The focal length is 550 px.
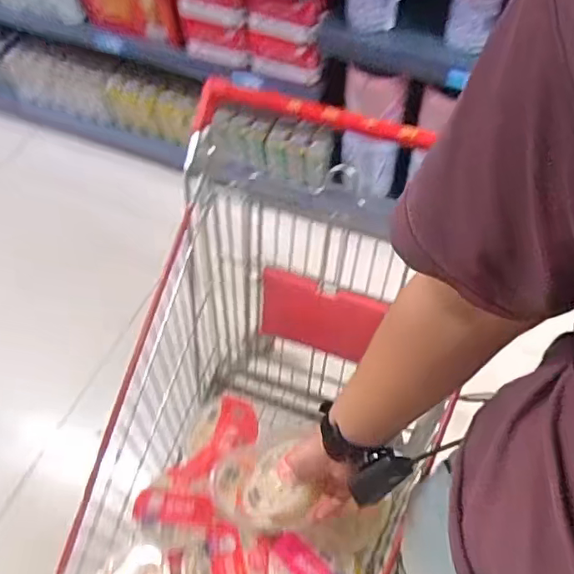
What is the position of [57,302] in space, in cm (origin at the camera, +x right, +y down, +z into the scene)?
(-82.7, 5.6, 201.5)

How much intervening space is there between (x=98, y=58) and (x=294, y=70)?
84.6 cm

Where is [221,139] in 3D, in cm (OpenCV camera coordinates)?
(-20.9, -47.2, 177.2)

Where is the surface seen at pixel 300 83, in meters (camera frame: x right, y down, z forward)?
(0.040, -0.573, 1.549)

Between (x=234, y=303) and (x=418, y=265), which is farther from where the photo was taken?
(x=234, y=303)

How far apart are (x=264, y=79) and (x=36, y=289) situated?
1.091 metres

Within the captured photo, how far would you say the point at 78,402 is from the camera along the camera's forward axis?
210.1 centimetres

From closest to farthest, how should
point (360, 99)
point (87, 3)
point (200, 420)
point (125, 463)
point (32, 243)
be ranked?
1. point (125, 463)
2. point (200, 420)
3. point (360, 99)
4. point (87, 3)
5. point (32, 243)

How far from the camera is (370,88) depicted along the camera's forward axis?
142.1 centimetres

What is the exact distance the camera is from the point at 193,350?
991 millimetres

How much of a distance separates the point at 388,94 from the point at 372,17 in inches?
7.40

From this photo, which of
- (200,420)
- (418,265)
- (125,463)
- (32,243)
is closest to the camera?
(418,265)

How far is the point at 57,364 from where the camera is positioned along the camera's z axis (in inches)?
80.72

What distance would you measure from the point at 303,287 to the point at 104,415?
1.539 meters

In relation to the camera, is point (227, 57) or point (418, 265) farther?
point (227, 57)

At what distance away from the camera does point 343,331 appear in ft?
3.064

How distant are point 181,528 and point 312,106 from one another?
665mm

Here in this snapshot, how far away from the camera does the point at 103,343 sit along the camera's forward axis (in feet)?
7.057

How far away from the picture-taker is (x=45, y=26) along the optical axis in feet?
6.364

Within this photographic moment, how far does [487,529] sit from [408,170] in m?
1.428

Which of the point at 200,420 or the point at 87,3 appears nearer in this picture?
the point at 200,420

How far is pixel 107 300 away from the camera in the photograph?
2.116 meters

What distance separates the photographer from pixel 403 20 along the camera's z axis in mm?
1313
